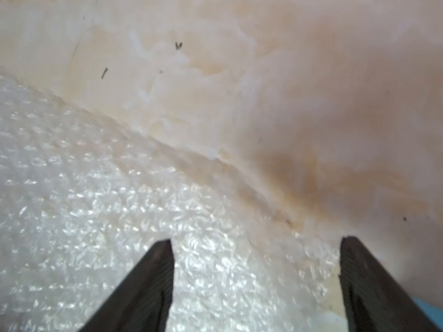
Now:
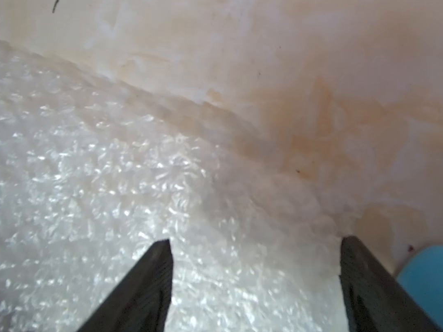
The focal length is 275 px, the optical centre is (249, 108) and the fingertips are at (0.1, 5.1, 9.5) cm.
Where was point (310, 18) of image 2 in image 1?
[302, 100]
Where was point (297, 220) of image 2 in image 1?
[285, 262]
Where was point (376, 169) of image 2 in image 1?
[350, 224]
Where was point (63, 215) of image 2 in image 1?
[91, 246]
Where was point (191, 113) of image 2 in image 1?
[205, 167]
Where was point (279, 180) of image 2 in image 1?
[272, 227]
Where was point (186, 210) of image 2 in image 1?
[195, 248]
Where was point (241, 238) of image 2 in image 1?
[239, 275]
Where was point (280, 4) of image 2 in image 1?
[280, 88]
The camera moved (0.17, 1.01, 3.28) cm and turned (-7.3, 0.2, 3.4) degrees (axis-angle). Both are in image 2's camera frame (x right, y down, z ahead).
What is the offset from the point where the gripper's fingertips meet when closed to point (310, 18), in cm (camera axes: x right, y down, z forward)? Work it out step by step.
Match in image 1: (302, 100)
Lens distortion: small, but non-square pixels can throw off triangulation
Depth by eye ≈ 11.2 cm
Right of the camera ≈ 2.5 cm
Down from the camera ≈ -3.4 cm
Offset = (right, down, depth) - fingertips = (2.5, -3.4, 11.2) - (0.1, 5.1, 9.5) = (2.4, -8.5, 1.7) cm
Would the fingertips close on that exact spot? no
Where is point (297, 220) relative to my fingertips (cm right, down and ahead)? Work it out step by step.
Match in image 1: (285, 262)
Lens distortion: small
With the camera's turn undone = (285, 262) rotated by (7.3, -0.2, -3.4) degrees = (289, 217)
Parallax in x = 289 - 297 = -8 px, too small to triangulate
Depth by eye ≈ 11.2 cm
Right of the camera ≈ 2.0 cm
Down from the camera ≈ 4.3 cm
Offset = (right, down, depth) - fingertips = (2.0, 4.3, 11.2) - (0.1, 5.1, 9.5) = (1.9, -0.8, 1.7) cm
Would the fingertips close on that exact spot? no
